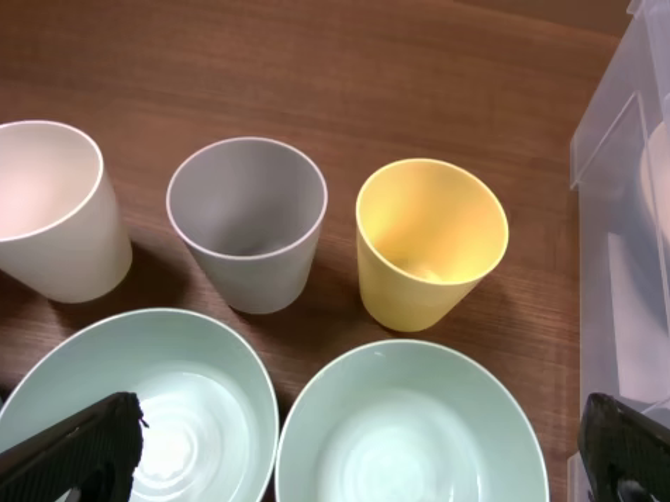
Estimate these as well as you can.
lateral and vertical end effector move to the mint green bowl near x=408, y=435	Right: 2.5 centimeters, down: 12.6 centimeters.
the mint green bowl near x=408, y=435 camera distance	24.9 centimeters.
